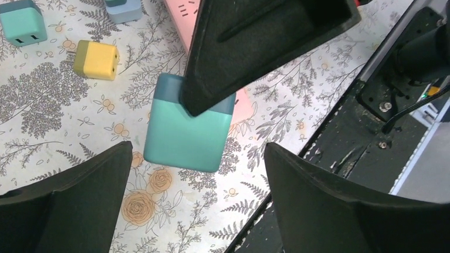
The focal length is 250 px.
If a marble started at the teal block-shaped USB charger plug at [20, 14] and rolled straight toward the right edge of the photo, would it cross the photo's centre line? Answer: yes
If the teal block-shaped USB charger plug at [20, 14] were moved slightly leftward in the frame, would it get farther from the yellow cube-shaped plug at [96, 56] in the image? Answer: yes
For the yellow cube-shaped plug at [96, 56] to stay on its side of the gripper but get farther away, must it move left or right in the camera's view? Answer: left
